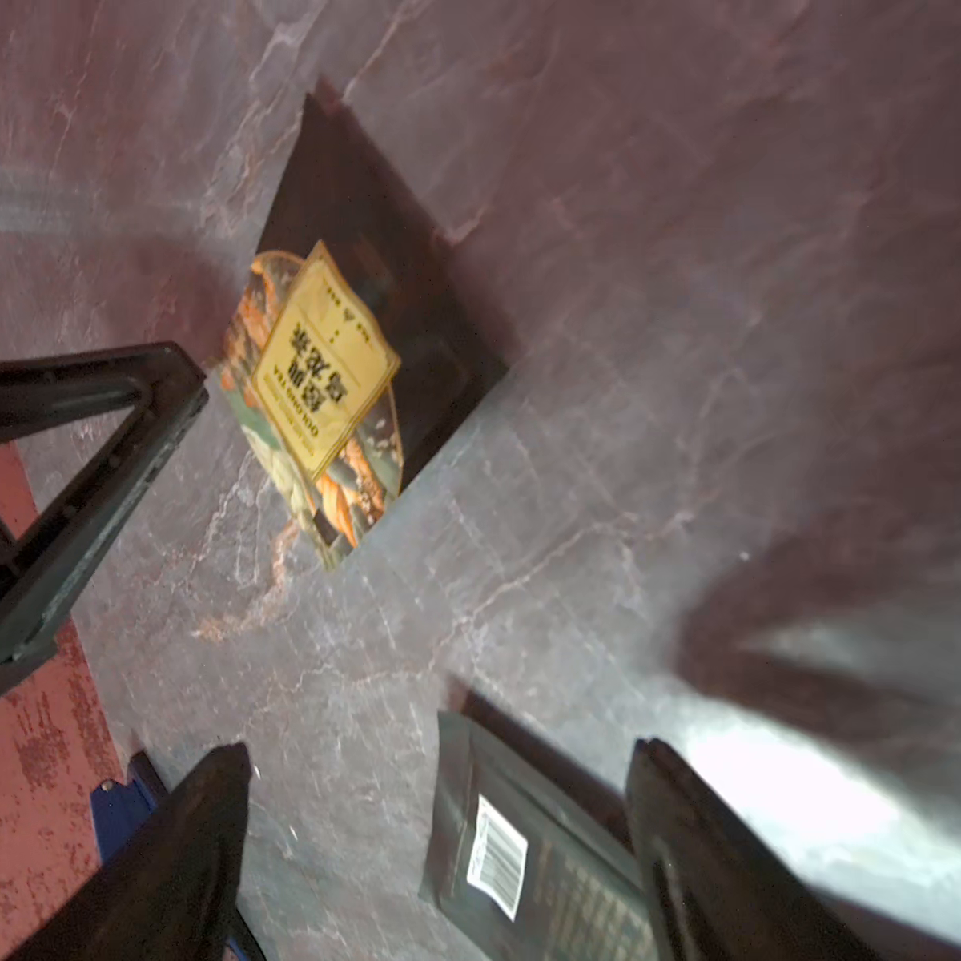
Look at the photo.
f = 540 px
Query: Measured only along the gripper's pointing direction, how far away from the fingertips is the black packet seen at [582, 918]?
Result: Something like 1.5 cm.
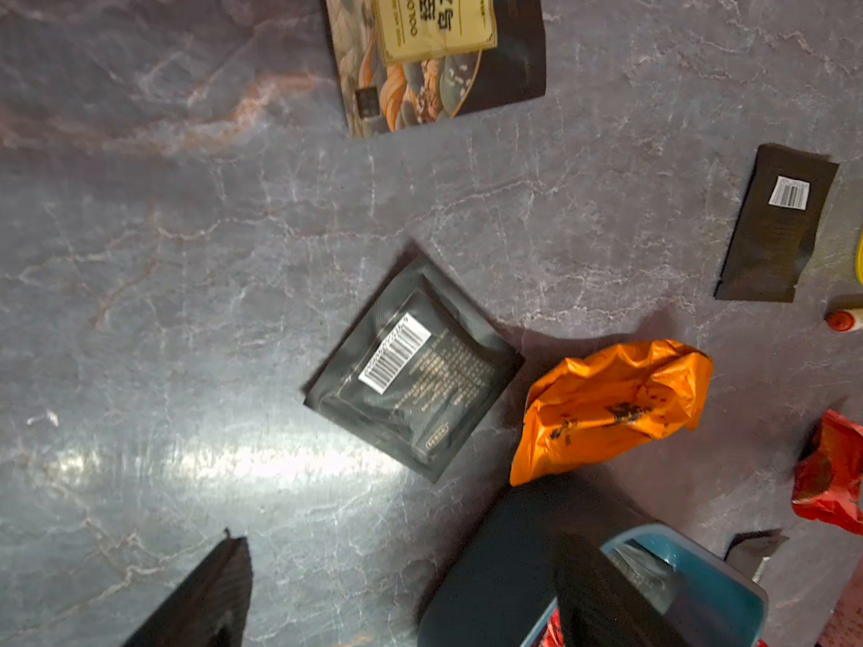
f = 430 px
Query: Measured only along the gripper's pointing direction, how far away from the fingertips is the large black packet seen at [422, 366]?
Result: Something like 11.0 cm.
